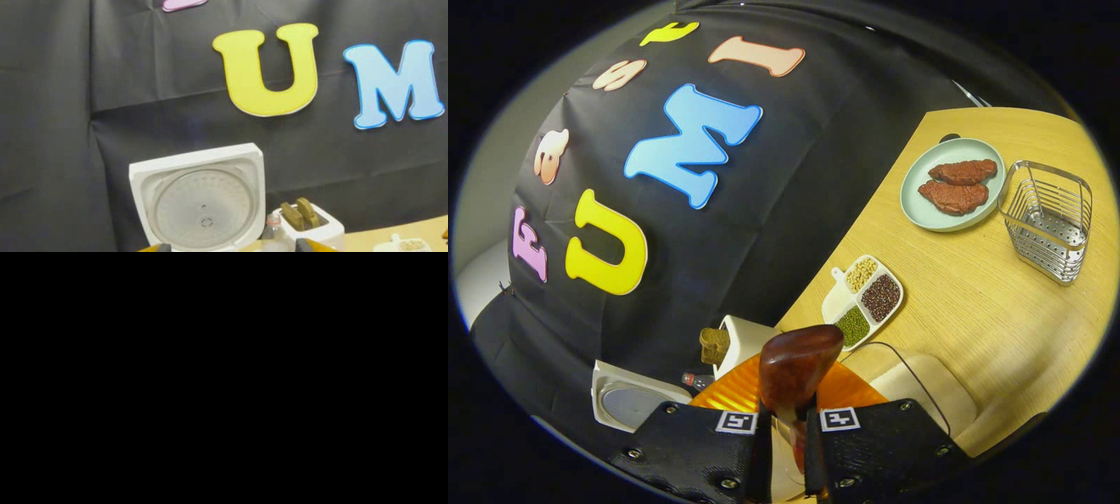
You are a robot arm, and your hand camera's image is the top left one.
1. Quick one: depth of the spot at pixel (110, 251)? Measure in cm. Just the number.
90.2
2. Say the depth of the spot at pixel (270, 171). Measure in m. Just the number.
0.901
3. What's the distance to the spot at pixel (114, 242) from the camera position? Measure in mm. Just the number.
933
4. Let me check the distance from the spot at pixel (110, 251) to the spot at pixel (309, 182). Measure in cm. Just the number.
80.5
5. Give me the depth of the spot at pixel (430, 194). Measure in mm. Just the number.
785
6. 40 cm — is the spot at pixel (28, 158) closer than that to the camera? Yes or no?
no
